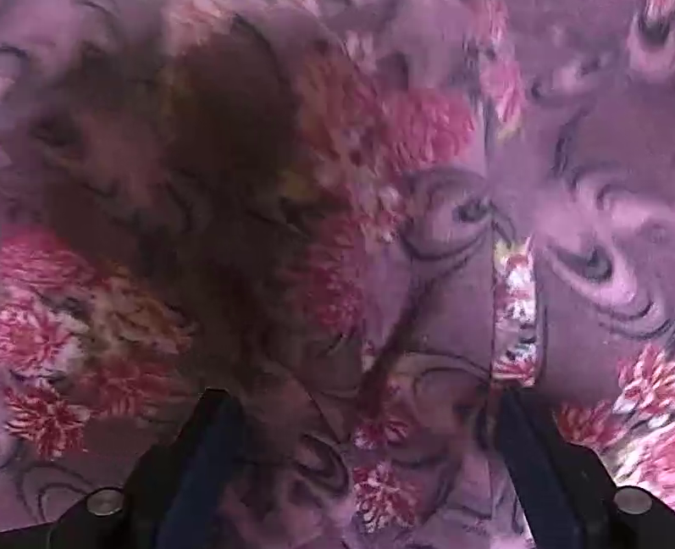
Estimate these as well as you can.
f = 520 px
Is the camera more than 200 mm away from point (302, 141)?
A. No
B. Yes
A.
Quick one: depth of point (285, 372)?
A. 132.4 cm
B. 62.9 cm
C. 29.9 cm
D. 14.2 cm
D.
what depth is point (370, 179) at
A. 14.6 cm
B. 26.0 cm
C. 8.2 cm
A.
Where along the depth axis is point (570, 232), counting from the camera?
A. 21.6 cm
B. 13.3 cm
B.
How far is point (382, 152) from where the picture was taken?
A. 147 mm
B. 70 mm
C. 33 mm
A.
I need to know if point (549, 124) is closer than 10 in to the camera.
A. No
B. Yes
B.
